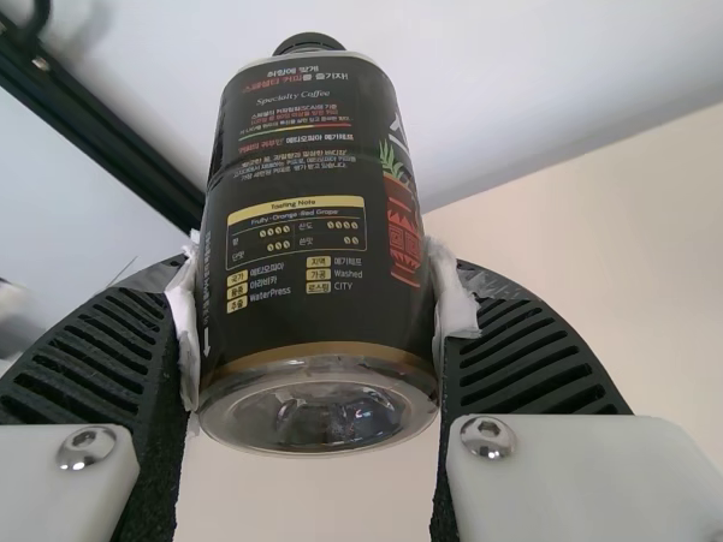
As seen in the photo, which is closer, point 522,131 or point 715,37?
point 715,37

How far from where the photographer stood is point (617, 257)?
13.22 inches

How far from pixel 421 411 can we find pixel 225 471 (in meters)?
0.392

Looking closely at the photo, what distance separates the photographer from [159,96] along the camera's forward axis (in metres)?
0.493

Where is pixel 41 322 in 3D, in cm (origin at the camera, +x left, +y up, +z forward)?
(62.4, -10.1, 90.2)

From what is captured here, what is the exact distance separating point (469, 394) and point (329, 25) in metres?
0.410

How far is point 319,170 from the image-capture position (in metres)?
0.106

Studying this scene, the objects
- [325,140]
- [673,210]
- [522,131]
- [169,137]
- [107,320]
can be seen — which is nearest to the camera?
[107,320]

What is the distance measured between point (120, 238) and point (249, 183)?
0.640 meters

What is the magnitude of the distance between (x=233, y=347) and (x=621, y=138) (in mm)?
455

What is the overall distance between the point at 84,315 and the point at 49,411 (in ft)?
0.075

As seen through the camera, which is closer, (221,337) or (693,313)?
(221,337)

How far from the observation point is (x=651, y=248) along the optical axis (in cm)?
32.5

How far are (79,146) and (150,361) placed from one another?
1.704ft

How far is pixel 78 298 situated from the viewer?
2.649 ft

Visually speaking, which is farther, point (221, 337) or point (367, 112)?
point (367, 112)

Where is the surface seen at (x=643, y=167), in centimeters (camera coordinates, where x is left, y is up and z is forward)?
(-22.1, 8.1, 37.1)

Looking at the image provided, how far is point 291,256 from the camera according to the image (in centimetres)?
9.6

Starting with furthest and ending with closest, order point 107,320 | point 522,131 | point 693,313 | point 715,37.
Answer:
point 522,131 > point 715,37 > point 693,313 > point 107,320

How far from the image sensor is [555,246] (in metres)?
0.373

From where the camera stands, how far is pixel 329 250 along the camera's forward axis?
0.097 meters

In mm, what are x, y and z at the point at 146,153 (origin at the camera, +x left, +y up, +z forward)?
(241, 132, 522)

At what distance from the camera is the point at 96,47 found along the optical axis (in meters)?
0.461
